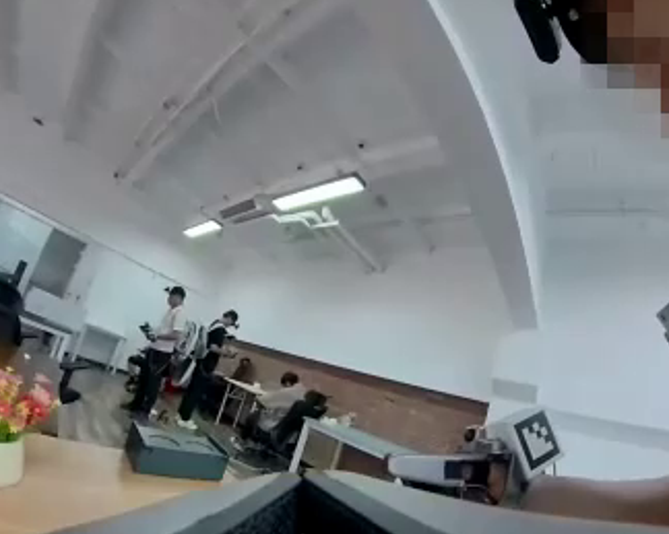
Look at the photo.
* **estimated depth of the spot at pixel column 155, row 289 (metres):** 5.38
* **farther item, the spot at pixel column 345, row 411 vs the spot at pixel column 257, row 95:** spot at pixel column 345, row 411
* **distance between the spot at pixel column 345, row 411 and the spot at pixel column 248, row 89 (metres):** 3.68
